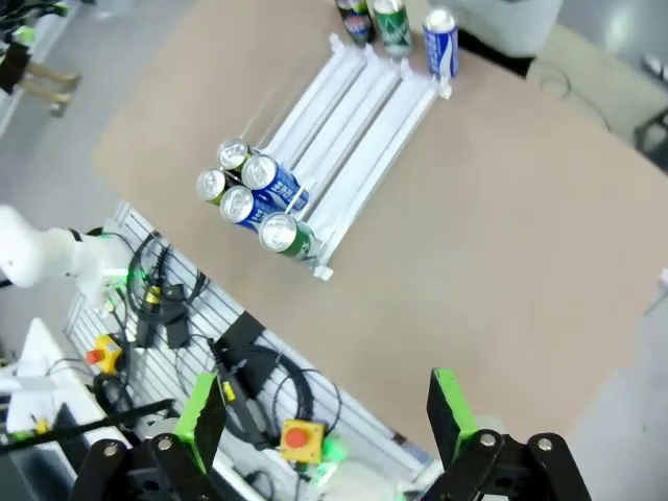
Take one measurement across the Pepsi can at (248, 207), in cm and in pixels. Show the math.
Actual size ≈ 4.6 cm
Edges: (238, 224), (257, 194)
Size in pixels = √((257 - 238)² + (224 - 194)²) = 36 px
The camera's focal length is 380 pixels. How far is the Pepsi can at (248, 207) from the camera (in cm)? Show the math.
Depth = focal length × actual size / size in pixels = 380 × 4.6 / 36 = 48.6 cm
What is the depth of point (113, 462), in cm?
8.0
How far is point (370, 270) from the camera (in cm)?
58.6
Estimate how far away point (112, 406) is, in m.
0.845
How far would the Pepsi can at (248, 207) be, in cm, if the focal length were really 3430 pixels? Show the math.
Depth = focal length × actual size / size in pixels = 3430 × 4.6 / 36 = 438.3 cm
